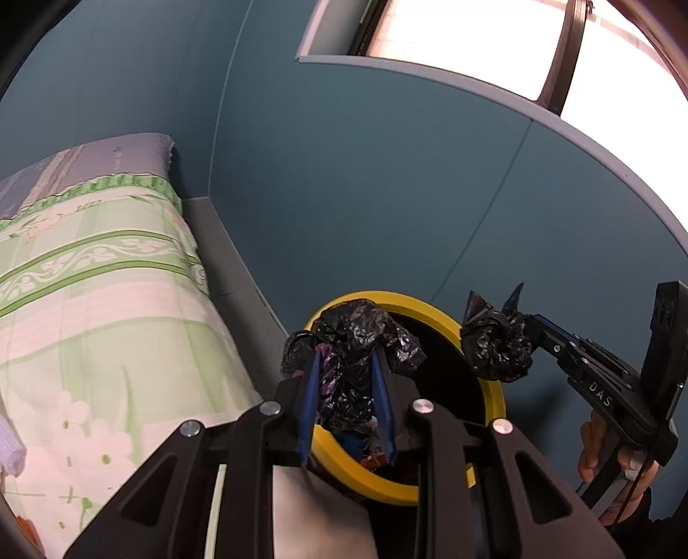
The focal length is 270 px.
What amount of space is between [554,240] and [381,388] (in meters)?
0.327

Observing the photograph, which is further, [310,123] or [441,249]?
[310,123]

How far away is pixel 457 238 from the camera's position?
14.79 inches

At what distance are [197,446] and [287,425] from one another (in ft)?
0.094

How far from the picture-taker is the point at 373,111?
0.424 meters

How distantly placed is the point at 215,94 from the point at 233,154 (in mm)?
475

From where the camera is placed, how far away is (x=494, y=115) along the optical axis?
26.7 centimetres

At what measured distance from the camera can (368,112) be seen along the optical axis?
1.426 feet

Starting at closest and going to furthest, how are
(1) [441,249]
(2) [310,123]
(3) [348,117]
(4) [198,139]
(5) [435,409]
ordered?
(5) [435,409]
(1) [441,249]
(3) [348,117]
(2) [310,123]
(4) [198,139]

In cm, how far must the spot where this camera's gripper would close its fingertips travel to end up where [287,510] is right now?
16.5

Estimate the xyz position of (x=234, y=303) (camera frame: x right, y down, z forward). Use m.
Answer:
(-0.421, 0.044, 0.954)

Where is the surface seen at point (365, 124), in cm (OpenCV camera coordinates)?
(4.3, -33.3, 45.0)

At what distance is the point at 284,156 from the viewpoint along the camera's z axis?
2.284 ft

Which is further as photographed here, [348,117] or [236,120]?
[236,120]

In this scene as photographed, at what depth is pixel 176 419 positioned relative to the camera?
0.177m

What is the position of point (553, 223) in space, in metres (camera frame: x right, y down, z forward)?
(0.271, -0.089, 0.254)

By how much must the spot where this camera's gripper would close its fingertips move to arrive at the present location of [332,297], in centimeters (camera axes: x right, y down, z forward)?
(-2.8, -2.1, 53.3)

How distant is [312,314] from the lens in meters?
0.756

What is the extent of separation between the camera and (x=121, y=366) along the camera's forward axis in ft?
0.603

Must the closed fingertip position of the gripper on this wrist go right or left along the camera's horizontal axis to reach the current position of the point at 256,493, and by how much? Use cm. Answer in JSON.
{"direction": "left", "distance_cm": 1.9}

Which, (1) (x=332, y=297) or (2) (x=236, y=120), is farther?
(2) (x=236, y=120)

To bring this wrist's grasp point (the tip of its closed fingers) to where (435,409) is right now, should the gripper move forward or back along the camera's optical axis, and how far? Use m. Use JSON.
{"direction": "back", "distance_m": 0.056}

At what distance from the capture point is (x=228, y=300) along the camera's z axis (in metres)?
0.952

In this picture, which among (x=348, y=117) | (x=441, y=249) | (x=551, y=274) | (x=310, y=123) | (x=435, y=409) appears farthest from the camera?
(x=310, y=123)

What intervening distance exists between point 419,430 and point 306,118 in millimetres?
722

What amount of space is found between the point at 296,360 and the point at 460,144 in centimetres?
38.3

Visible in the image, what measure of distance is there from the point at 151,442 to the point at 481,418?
370 mm
